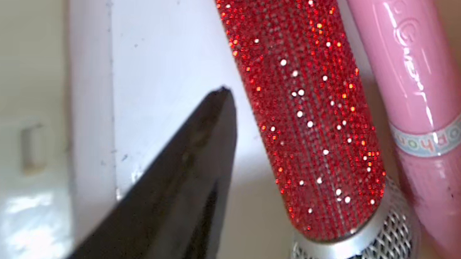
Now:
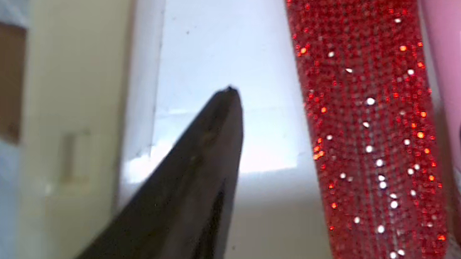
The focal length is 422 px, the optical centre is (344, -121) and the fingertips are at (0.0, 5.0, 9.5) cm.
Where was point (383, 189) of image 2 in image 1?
[316, 145]
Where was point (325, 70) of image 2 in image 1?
[254, 54]
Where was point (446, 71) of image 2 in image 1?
[368, 41]
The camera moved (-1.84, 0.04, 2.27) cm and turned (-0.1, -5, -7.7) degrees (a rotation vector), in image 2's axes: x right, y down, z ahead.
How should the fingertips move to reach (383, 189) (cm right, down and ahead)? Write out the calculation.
In image 1: (316, 145)
Lens distortion: small
With the camera's turn undone = (316, 145) rotated by (0.1, 5, 7.7) degrees = (318, 139)
Shift in x = 318 - 383 = -65 px
Pixels from centre = 318 - 344 = -26 px
Depth = (focal length × move right - pixels from centre × move ahead) / shift = (422 × (-1.84) - (-26) × 2.27) / (-65) = (-776.48 - (-59.02)) / (-65) = -717.46 / (-65) = 11.0 cm
Right of the camera ≈ 1.0 cm
Down from the camera ≈ 7.6 cm
Offset = (right, down, depth) - fingertips = (1.0, 7.6, 11.0) - (0.0, 5.0, 9.5) = (1.0, 2.6, 1.5) cm
If I closed now, would that point be between the fingertips? no
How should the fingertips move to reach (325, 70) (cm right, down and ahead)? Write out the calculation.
In image 1: (254, 54)
Lens distortion: small
With the camera's turn undone = (254, 54) rotated by (0.1, 5, 7.7) degrees = (270, 39)
Shift in x = 270 - 325 = -55 px
Pixels from centre = 270 - 344 = -74 px
Depth = (focal length × move right - pixels from centre × move ahead) / shift = (422 × (-1.84) - (-74) × 2.27) / (-55) = (-776.48 - (-167.98)) / (-55) = -608.5 / (-55) = 11.1 cm
Right of the camera ≈ -0.5 cm
Down from the camera ≈ 4.7 cm
Offset = (right, down, depth) - fingertips = (-0.5, 4.7, 11.1) - (0.0, 5.0, 9.5) = (-0.5, -0.3, 1.6) cm
If I closed now, would that point be between the fingertips? no
